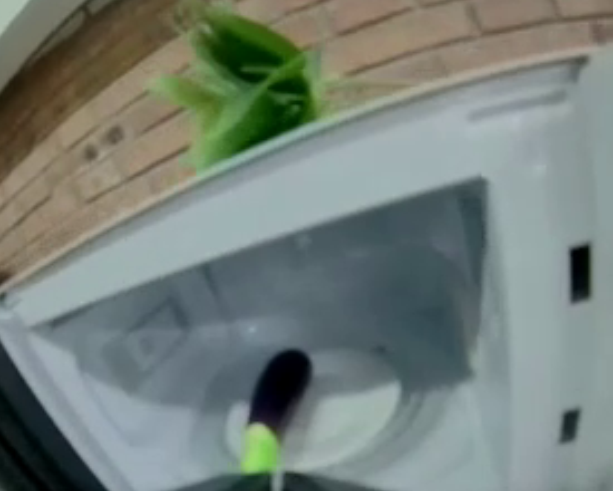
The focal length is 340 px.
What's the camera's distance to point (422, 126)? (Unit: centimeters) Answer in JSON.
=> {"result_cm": 10.7}
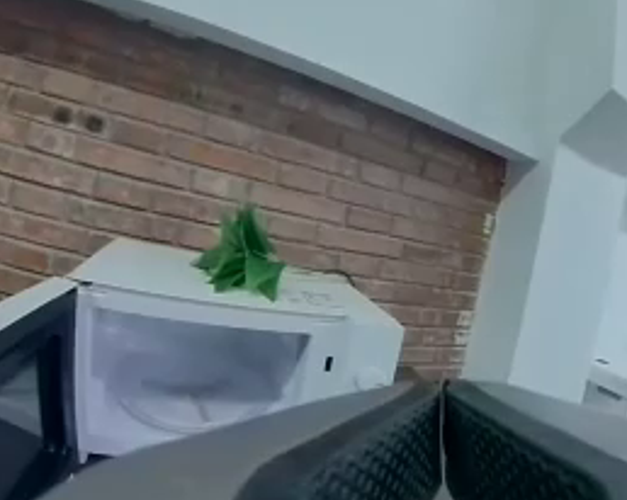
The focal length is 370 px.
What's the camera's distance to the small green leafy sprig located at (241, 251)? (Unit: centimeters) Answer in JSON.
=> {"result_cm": 53.5}
